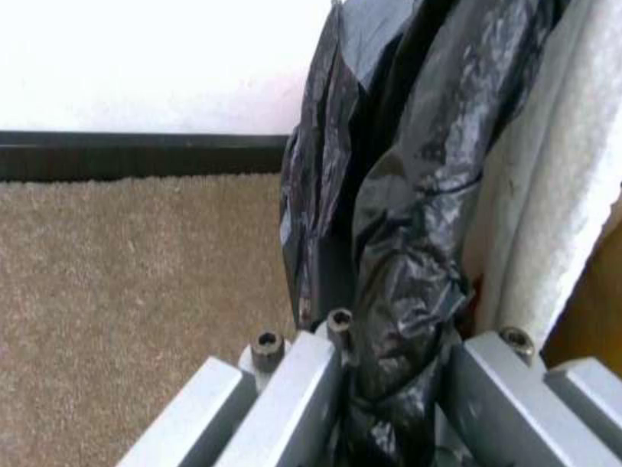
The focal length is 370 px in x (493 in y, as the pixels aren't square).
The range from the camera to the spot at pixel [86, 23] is 247mm.
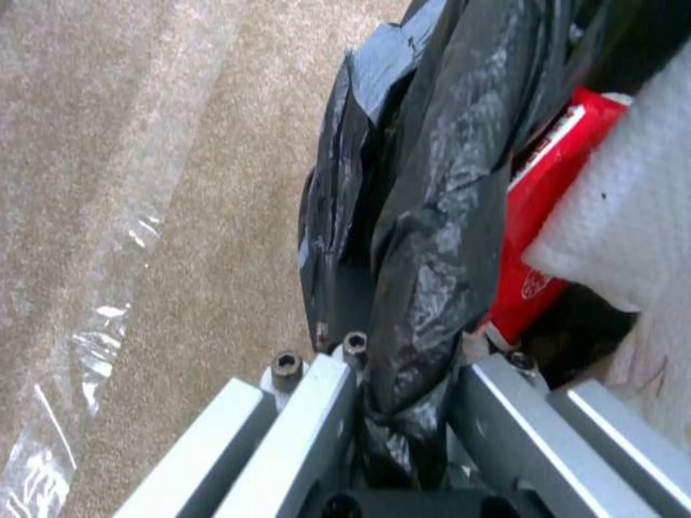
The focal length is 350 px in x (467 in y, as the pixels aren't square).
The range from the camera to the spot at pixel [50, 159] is 337mm.
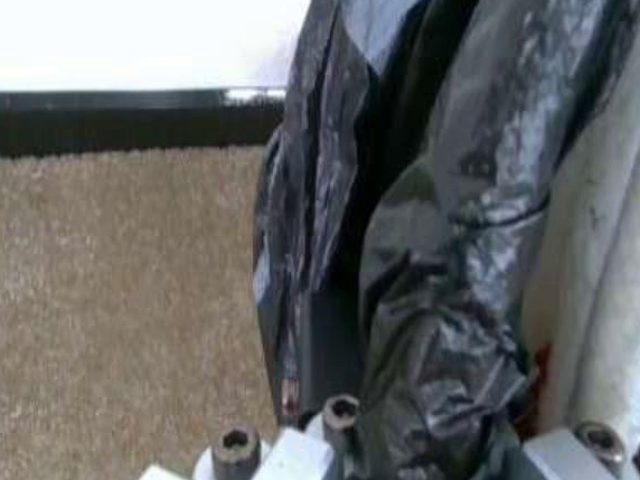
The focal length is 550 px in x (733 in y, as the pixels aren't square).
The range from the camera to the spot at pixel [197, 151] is 443mm.
